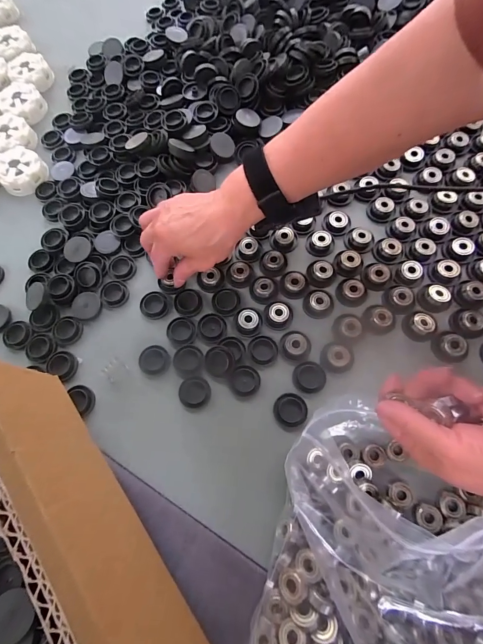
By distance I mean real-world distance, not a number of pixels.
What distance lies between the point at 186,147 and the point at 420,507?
1.504ft

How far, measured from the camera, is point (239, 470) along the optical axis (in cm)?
31.7

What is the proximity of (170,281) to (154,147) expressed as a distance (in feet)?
0.610

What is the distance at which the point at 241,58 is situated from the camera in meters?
0.435

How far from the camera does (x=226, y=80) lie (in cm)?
44.1

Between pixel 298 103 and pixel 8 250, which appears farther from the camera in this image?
pixel 298 103

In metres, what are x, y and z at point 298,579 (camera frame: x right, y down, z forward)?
(0.042, 0.194, 0.244)

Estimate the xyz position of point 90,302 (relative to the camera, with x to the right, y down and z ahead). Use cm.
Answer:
(-17.5, -2.2, 35.5)

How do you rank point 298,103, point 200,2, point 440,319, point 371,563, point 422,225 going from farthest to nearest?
point 200,2 > point 298,103 > point 422,225 > point 440,319 > point 371,563

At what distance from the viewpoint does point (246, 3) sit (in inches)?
18.78

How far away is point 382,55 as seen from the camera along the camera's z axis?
22.3 centimetres

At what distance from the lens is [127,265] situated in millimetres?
378

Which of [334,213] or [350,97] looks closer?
[350,97]

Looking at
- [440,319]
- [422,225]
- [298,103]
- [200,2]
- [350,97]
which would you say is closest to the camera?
[350,97]

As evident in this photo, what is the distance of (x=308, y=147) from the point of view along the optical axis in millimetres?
251

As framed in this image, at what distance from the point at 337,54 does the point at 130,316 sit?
0.450 metres

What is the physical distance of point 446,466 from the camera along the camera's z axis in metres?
0.224

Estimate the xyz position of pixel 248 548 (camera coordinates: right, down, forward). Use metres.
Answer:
(0.005, 0.203, 0.288)

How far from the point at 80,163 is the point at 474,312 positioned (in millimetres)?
516

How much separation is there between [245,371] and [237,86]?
37.5 cm

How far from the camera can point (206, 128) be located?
16.33 inches

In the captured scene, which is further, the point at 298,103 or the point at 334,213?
the point at 298,103

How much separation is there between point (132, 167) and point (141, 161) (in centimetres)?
1.5
